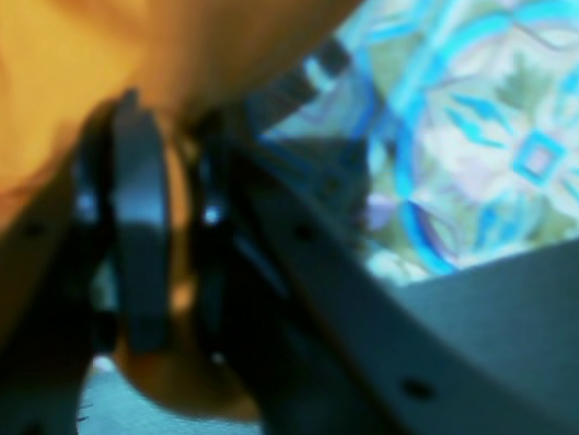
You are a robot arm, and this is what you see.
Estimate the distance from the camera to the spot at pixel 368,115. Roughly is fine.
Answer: I'd say 175 mm.
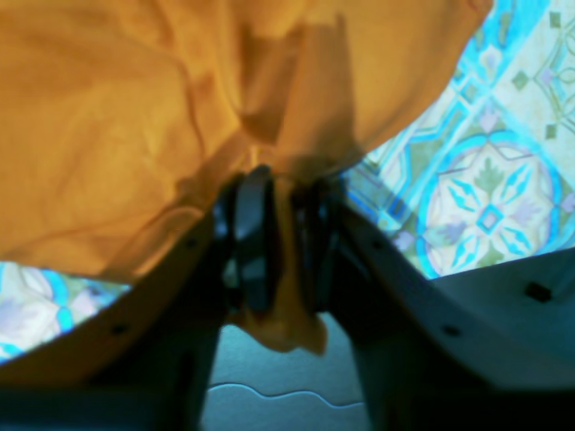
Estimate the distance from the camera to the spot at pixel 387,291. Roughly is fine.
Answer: I'd say 69 mm.
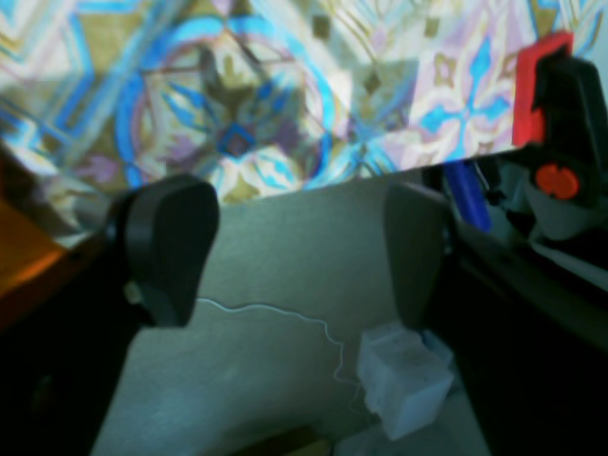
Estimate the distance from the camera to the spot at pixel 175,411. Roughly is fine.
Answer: I'd say 1334 mm.
